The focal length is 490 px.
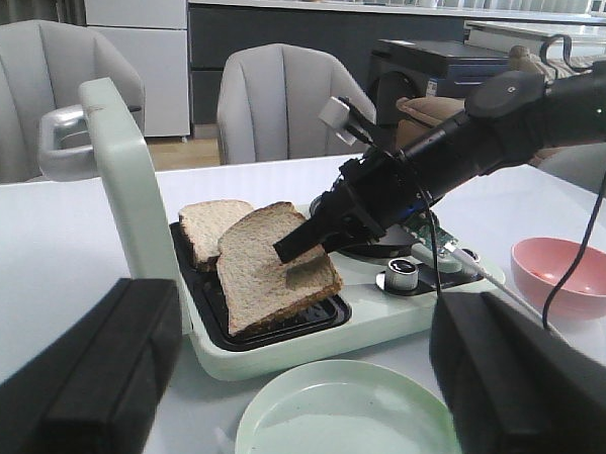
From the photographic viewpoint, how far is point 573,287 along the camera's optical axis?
24.68 inches

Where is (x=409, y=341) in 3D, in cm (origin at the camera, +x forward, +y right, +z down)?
(53.4, 11.3, 12.1)

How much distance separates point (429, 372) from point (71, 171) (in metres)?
0.368

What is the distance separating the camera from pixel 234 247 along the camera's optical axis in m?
0.505

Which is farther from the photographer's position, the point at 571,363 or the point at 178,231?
the point at 178,231

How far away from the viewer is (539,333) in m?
0.088

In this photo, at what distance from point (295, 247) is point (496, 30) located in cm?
239.5

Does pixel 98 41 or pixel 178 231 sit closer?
pixel 178 231

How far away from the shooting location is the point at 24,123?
1520 millimetres

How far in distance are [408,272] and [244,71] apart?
104.4cm

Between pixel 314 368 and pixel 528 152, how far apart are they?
263mm

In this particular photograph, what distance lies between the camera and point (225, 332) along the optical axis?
1.451ft

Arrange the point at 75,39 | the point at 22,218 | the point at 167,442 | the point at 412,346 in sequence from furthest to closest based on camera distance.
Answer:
the point at 75,39 → the point at 22,218 → the point at 412,346 → the point at 167,442

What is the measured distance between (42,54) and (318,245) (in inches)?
57.99

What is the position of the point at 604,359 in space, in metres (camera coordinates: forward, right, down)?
(0.526, 0.315, 0.138)

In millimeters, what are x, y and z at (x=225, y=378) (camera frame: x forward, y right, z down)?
(429, -66, 128)

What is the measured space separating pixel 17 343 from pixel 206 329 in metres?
0.203

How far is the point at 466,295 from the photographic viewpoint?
0.107 m

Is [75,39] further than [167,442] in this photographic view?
Yes

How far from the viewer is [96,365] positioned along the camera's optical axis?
3.02 inches

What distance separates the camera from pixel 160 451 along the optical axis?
15.72 inches

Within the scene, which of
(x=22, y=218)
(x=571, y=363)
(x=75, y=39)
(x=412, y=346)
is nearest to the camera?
(x=571, y=363)

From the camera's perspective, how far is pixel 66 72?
5.148 ft
